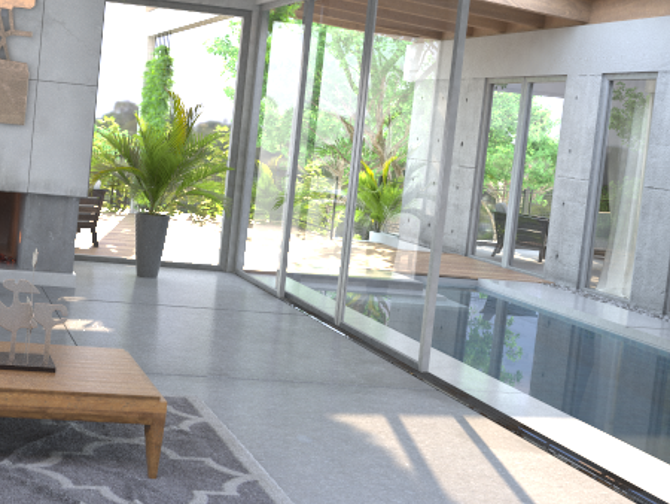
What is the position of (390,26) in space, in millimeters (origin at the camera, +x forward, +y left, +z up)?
(9859, -408, 1672)

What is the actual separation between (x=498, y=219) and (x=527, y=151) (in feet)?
3.74

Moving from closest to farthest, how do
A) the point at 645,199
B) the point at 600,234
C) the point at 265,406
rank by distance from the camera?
the point at 265,406
the point at 645,199
the point at 600,234

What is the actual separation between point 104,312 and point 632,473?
15.0 feet

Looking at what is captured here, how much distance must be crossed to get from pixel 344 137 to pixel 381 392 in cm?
329

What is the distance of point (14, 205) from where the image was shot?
12294 mm

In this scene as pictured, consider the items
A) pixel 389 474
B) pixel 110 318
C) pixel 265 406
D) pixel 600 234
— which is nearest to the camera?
pixel 389 474

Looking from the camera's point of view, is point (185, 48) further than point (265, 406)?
Yes

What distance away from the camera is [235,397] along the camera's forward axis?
23.9 ft

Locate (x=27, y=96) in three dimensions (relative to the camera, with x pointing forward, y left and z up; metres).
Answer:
(10.75, 2.55, 1.29)

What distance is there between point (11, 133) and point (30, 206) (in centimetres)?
66

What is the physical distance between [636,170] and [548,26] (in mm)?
3063

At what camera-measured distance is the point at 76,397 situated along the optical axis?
525 centimetres

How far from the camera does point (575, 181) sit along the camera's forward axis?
1577 centimetres

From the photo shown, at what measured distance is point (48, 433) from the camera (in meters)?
5.94

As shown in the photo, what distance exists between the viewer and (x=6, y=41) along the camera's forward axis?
10.7 m

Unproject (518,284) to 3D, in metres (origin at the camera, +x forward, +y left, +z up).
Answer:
(15.53, -2.10, -0.37)

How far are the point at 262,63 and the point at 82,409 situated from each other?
825 centimetres

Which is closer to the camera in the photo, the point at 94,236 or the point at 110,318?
the point at 110,318

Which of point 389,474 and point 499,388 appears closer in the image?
point 389,474

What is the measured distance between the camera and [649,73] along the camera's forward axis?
47.4ft

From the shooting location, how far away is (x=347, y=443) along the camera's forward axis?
6503 mm

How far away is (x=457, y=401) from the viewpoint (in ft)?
26.0
